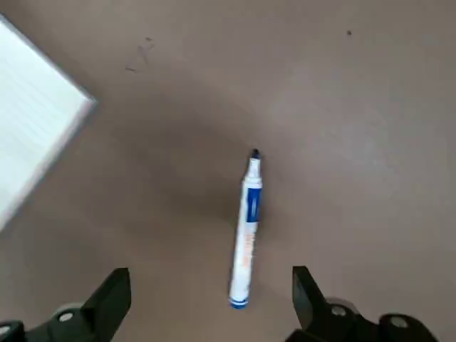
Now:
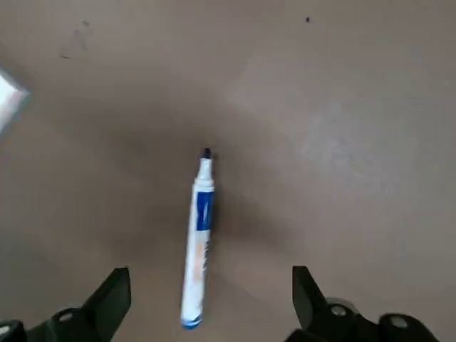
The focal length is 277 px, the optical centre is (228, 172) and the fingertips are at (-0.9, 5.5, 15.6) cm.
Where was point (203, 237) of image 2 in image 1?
[251, 228]
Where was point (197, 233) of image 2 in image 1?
[246, 224]
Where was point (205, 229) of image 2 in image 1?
[253, 221]
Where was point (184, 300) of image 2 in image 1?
[233, 282]
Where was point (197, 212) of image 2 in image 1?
[247, 206]
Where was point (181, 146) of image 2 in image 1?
[232, 147]
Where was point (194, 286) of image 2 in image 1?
[243, 271]
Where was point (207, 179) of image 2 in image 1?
[256, 177]
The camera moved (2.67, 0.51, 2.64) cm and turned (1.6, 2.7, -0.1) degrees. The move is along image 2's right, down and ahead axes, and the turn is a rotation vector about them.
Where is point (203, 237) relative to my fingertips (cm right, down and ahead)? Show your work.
Match in image 1: (251, 228)
Lens distortion: small
With the camera's turn undone = (251, 228) rotated by (-1.6, -2.7, 0.1) degrees = (238, 236)
Parallax in x = 238 − 203 = 35 px
Pixels from centre = 238 − 228 = 10 px
Depth = (focal length × move right − pixels from centre × move ahead) ÷ parallax = (277 × 2.67 − 10 × 2.64) ÷ 35 = (739.59 − 26.4) ÷ 35 = 713.19 ÷ 35 = 20.4 cm
Right of the camera = (x − centre x) × depth ÷ focal length = (203 − 228) × 20.4 ÷ 277 = -1.8 cm
Down from the camera = (y − centre y) × depth ÷ focal length = (237 − 172) × 20.4 ÷ 277 = 4.8 cm
From the fingertips = (right, down, depth) − fingertips = (-1.8, 4.8, 20.4) − (-0.9, 5.5, 15.6) = (-0.9, -0.7, 4.8) cm
Is that point where the fingertips would close? no
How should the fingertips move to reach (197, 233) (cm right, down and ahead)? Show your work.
Match in image 1: (246, 224)
Lens distortion: small
With the camera's turn undone = (246, 224) rotated by (-1.6, -2.7, 0.1) degrees = (233, 232)
Parallax in x = 233 − 197 = 36 px
Pixels from centre = 233 − 228 = 5 px
Depth = (focal length × move right − pixels from centre × move ahead) ÷ parallax = (277 × 2.67 − 5 × 2.64) ÷ 36 = (739.59 − 13.2) ÷ 36 = 726.39 ÷ 36 = 20.2 cm
Right of the camera = (x − centre x) × depth ÷ focal length = (197 − 228) × 20.2 ÷ 277 = -2.3 cm
Down from the camera = (y − centre y) × depth ÷ focal length = (233 − 172) × 20.2 ÷ 277 = 4.4 cm
From the fingertips = (right, down, depth) − fingertips = (-2.3, 4.4, 20.2) − (-0.9, 5.5, 15.6) = (-1.4, -1.1, 4.6) cm
Is that point where the fingertips would close? no
